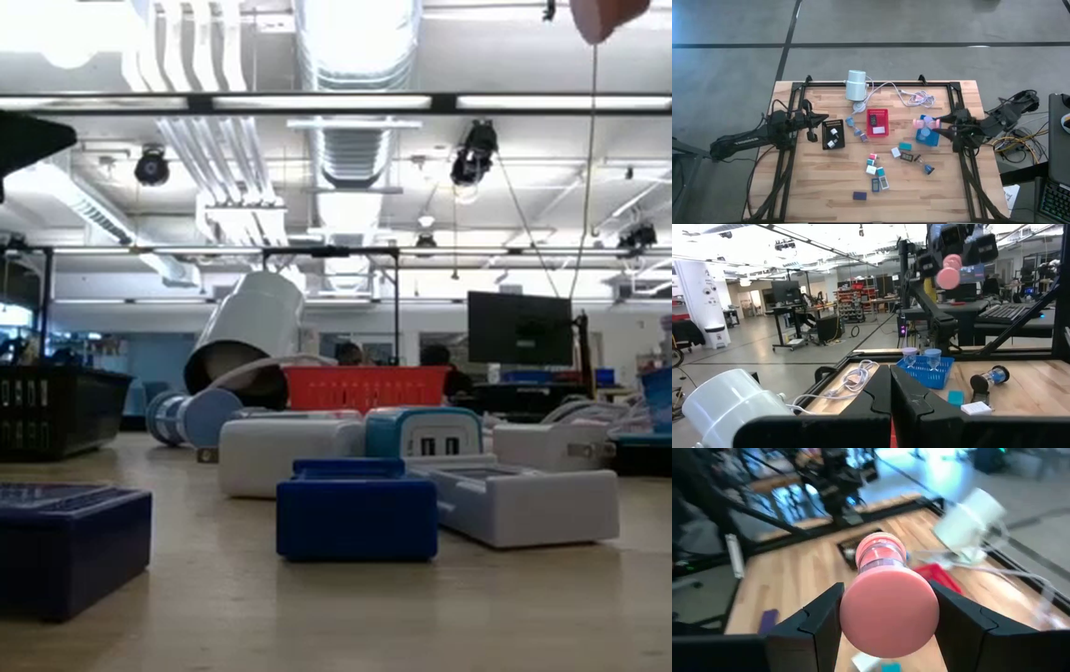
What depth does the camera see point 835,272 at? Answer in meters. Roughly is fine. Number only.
5.3
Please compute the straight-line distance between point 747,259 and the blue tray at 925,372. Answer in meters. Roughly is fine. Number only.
5.7
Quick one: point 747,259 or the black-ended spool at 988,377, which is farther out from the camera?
point 747,259
